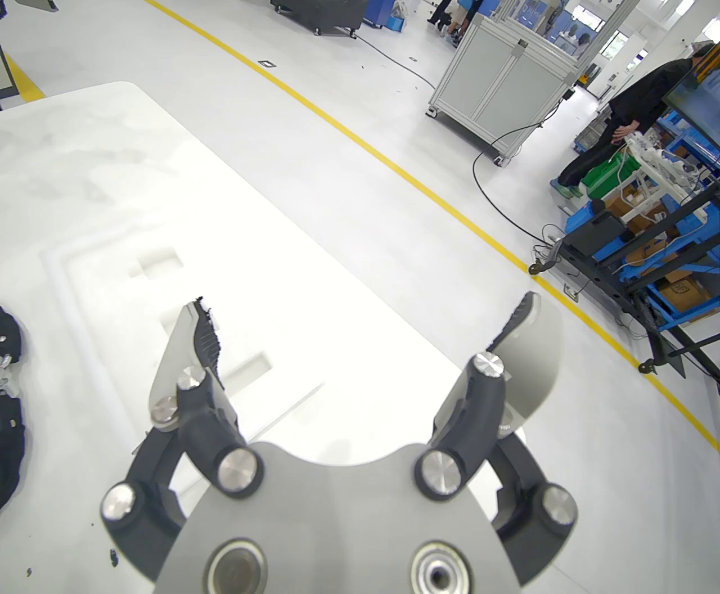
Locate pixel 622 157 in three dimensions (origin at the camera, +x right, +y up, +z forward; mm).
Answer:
(2705, 1314, 2342)

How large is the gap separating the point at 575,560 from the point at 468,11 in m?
7.029

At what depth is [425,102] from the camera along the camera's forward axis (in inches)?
108.85

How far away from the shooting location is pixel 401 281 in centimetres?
133.0

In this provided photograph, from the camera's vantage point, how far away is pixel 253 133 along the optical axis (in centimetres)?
156.3

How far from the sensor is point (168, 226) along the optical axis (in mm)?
381

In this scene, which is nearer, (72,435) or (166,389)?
(166,389)

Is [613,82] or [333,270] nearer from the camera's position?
[333,270]

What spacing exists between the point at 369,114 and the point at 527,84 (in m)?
1.346

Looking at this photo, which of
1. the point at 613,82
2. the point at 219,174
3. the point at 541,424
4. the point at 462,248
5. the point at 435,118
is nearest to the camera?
the point at 219,174

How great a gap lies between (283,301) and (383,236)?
1189mm

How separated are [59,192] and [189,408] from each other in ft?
1.600

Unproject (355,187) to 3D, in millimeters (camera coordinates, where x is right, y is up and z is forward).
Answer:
(42, 618, 1598)

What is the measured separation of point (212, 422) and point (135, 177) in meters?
0.491

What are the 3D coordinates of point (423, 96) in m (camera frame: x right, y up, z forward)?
(0.846, 2.149, 2.841)

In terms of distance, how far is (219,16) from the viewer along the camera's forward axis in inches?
91.30

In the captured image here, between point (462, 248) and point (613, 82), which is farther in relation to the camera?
point (613, 82)

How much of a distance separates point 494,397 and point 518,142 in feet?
10.124

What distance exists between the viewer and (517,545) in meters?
0.057

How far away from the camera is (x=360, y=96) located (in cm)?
230.5

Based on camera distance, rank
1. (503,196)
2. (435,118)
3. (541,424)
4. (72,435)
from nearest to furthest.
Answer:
(72,435) < (541,424) < (503,196) < (435,118)

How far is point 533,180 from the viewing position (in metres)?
2.651

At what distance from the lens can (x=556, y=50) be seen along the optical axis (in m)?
1.811
